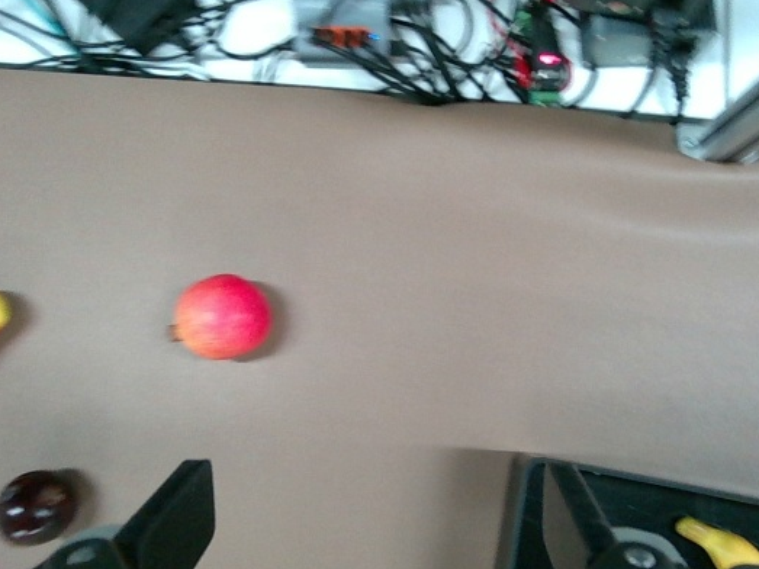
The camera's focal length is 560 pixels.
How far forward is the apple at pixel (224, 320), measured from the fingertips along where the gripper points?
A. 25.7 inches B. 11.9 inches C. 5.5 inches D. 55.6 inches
B
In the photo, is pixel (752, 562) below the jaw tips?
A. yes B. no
A
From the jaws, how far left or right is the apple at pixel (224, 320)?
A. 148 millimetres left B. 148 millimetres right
A
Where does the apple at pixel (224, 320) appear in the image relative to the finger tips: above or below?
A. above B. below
A
